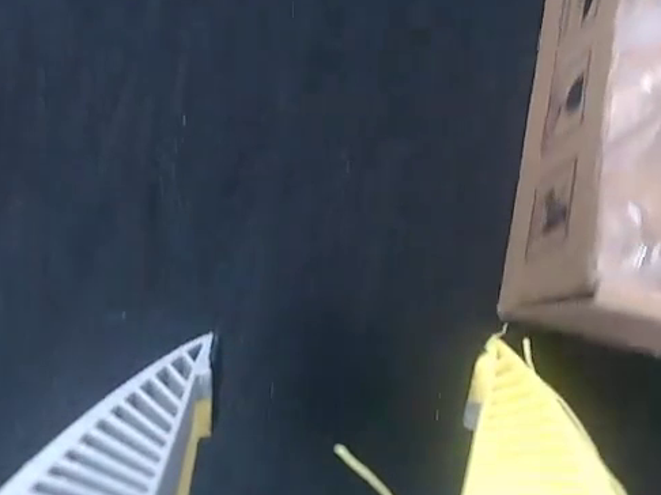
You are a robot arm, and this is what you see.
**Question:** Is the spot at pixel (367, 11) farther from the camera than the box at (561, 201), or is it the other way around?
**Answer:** The spot at pixel (367, 11) is the farther one.

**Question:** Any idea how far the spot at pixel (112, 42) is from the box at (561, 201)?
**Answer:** Around 14.0 cm, point to point.

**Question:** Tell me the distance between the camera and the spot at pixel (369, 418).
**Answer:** That's 17.9 cm.

